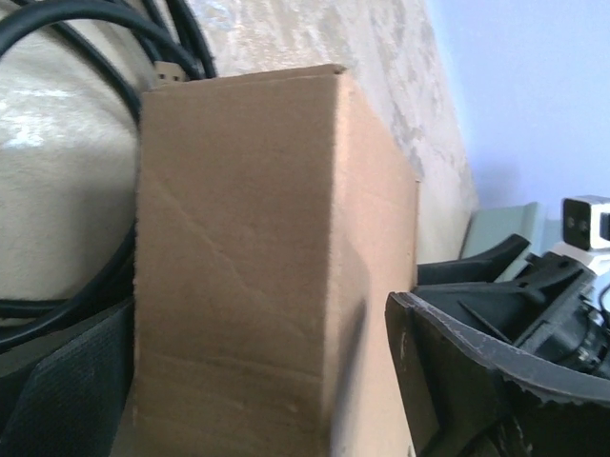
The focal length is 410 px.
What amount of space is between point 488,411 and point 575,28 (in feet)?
2.071

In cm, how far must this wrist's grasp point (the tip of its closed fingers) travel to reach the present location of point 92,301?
6.7

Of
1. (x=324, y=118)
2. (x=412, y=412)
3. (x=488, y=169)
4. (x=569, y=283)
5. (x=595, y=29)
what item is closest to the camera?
(x=324, y=118)

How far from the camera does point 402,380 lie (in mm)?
141

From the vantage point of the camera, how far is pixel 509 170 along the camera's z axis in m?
0.800

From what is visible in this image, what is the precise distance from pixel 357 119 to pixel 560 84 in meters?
0.643

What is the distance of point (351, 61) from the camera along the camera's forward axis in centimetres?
36.2

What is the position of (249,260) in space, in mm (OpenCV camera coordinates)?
(-15, 9, 112)

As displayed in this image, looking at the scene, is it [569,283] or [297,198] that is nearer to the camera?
[297,198]

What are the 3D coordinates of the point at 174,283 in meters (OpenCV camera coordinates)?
(-0.038, 0.016, 0.119)

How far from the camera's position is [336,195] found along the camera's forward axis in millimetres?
106

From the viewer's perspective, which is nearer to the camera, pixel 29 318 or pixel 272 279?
pixel 272 279

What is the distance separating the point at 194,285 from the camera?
0.382 ft

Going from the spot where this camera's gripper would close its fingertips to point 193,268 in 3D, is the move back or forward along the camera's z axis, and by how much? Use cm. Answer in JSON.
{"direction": "back", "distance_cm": 3.1}

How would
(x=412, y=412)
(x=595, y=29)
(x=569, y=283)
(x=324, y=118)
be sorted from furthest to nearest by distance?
(x=595, y=29)
(x=569, y=283)
(x=412, y=412)
(x=324, y=118)

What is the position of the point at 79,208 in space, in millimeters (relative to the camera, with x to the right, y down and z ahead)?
(-93, -8, 165)

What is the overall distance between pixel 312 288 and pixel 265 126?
4.5 cm

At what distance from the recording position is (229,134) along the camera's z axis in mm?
113

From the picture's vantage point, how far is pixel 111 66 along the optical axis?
171 millimetres

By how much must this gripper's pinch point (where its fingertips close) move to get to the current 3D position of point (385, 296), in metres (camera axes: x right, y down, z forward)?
(0.048, 0.005, 0.037)

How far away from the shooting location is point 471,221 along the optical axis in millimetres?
787

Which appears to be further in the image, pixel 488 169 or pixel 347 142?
pixel 488 169

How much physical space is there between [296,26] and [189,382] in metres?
0.258

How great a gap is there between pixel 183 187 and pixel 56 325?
0.071 meters

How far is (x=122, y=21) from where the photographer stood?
0.134 m

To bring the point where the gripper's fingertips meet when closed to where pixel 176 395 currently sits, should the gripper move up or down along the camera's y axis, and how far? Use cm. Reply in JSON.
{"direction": "down", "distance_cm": 2.3}

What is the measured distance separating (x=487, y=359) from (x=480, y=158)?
780 millimetres
